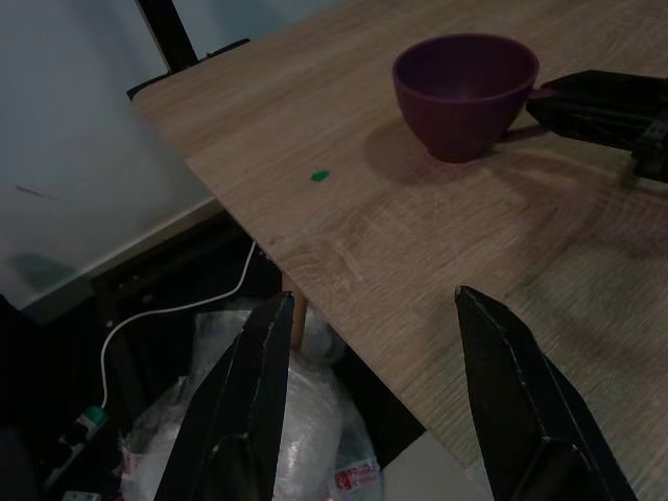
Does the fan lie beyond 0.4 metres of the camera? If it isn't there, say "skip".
skip
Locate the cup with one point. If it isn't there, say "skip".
464,90
